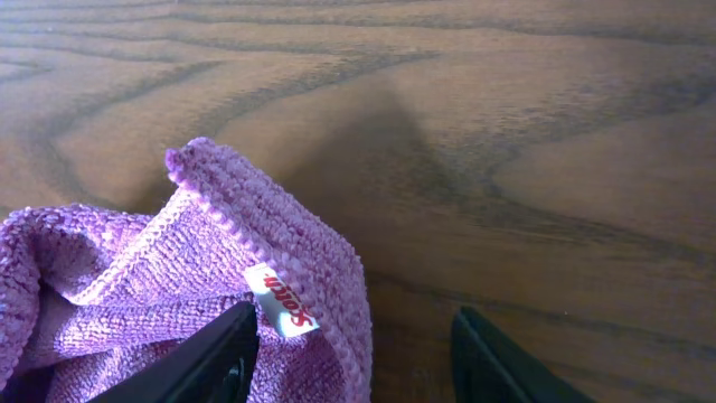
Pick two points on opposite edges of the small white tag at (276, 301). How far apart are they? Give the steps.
Physical size ≈ 2.1 cm
Edges: (249, 268), (302, 333)
Apparent size = √((302 - 249)² + (333 - 268)²) = 84 px
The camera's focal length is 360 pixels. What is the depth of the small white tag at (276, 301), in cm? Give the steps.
Distance from the camera = focal length × physical size / apparent size = 360 × 2.1 / 84 = 9.0 cm
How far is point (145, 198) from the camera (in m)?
0.146
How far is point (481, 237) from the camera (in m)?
0.102
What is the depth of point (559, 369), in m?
0.089
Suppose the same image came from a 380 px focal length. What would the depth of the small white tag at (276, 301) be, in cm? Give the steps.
Distance from the camera = focal length × physical size / apparent size = 380 × 2.1 / 84 = 9.5 cm
